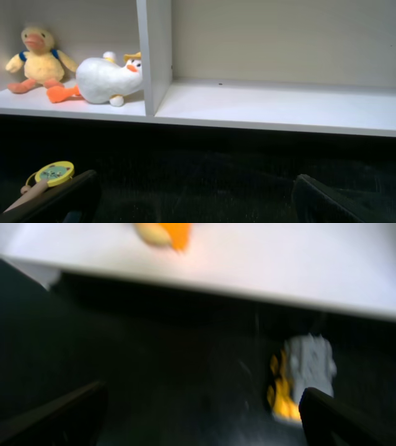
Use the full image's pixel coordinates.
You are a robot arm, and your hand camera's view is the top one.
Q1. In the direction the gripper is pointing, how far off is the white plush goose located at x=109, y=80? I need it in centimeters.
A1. About 22.2 cm.

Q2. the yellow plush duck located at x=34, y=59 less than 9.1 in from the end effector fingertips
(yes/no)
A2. No

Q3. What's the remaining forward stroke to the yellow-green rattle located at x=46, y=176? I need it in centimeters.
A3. The yellow-green rattle located at x=46, y=176: 13.6 cm.

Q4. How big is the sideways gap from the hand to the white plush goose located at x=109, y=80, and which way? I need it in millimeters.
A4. About 140 mm left.

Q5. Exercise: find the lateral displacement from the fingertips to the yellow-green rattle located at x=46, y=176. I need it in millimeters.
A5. It's 222 mm left.

